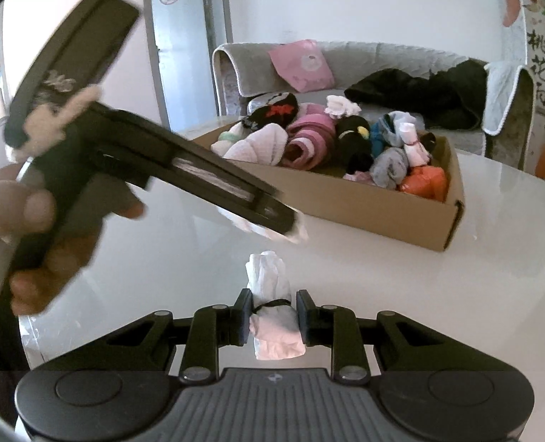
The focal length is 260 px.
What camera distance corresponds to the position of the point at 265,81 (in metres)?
1.363

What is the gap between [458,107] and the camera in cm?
81.4

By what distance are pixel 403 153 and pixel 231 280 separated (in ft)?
0.697

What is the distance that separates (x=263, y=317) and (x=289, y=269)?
75 mm

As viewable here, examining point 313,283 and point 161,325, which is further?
point 313,283

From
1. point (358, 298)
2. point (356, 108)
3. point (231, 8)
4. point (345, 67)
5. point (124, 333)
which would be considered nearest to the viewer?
point (124, 333)

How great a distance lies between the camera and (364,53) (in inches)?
51.20

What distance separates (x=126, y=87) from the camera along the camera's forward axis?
119.0 cm

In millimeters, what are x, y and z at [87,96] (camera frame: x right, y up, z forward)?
(-75, 51, 78)

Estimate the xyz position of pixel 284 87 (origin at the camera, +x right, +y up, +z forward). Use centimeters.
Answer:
(6.8, 80.9, 144.7)

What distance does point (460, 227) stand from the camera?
21.1cm

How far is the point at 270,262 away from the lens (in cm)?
13.7

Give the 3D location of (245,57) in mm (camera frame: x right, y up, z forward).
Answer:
(-145, 883, 1223)

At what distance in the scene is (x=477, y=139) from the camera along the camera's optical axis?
0.772 metres

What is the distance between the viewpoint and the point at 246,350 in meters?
0.123

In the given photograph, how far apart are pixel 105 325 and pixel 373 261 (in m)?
0.206

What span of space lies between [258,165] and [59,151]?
0.176m

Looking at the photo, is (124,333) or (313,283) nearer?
(124,333)

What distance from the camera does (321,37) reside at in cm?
146.4

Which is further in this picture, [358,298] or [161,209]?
[161,209]

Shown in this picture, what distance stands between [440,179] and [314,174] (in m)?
0.126

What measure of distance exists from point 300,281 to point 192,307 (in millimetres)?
76

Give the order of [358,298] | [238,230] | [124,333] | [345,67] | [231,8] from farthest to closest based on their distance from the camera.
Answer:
1. [231,8]
2. [345,67]
3. [238,230]
4. [358,298]
5. [124,333]
